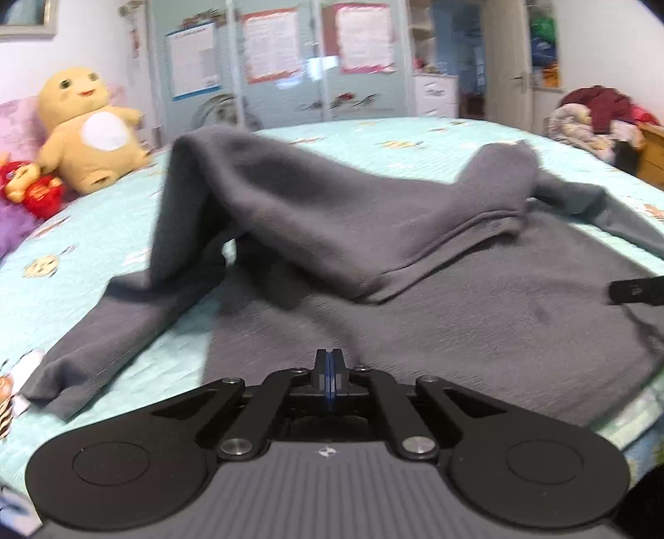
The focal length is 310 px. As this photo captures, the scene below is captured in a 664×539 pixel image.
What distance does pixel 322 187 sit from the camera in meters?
0.238

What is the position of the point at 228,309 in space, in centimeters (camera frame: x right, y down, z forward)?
(-7.1, 2.0, 21.2)

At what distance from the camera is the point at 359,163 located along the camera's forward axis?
0.598 meters

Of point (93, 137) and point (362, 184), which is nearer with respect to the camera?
point (362, 184)

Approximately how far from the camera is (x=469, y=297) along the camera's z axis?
0.651 feet

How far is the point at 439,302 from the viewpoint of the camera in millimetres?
199

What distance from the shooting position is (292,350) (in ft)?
0.578

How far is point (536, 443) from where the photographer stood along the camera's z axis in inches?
2.02

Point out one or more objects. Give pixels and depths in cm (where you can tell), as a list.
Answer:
- grey sweater (456,314): 18.7 cm
- small red toy (35,191)
- yellow plush toy (89,128): 79.3 cm
- pale blue quilted bedspread (83,257): 35.6 cm

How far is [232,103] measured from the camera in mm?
2041

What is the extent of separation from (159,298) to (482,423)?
236mm

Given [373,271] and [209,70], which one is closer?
[373,271]

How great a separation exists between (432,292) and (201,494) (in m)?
0.193

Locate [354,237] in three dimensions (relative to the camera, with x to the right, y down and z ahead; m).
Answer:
(0.020, -0.033, 0.230)

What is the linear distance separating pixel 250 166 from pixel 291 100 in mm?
2314

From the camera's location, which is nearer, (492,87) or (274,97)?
(274,97)

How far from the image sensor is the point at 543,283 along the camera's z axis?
0.198 m

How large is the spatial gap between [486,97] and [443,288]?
3.571m
